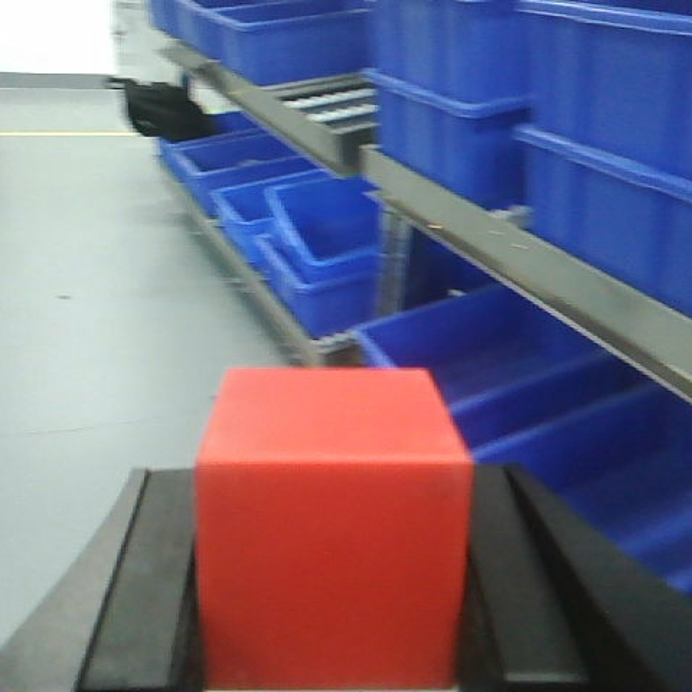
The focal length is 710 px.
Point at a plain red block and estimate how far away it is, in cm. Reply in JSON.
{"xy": [335, 472], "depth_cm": 8.0}
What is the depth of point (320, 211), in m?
2.238
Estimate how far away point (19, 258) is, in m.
3.074
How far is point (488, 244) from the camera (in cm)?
105.1
